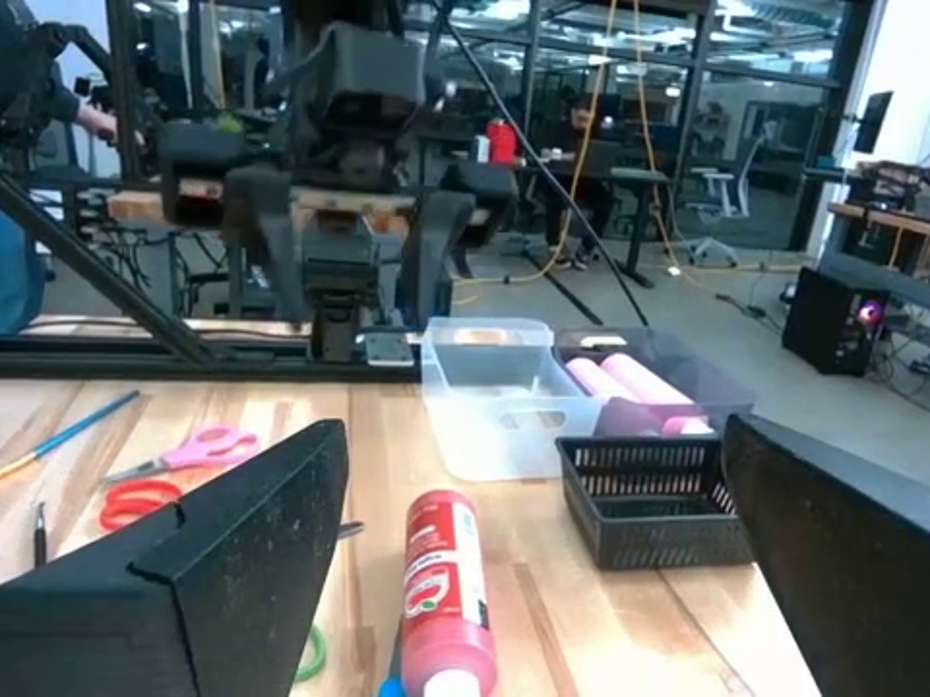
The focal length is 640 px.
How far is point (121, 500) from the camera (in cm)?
45.2
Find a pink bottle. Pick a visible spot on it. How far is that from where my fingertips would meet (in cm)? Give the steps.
Where the fingertips would meet: pixel (552, 455), depth ≈ 10.9 cm
Pink bottle: pixel (448, 639), depth ≈ 31.6 cm
Ahead = object depth - fingertip depth = 31.6 - 10.9 = 20.7 cm
Right of the fingertips ≈ -3.2 cm
Down from the fingertips ≈ 12.8 cm
Total distance = √(ahead² + right² + down²) = √(20.7² + (-3.2)² + 12.8²) = 24.5 cm
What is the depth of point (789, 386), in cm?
323.4
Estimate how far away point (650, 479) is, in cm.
53.3
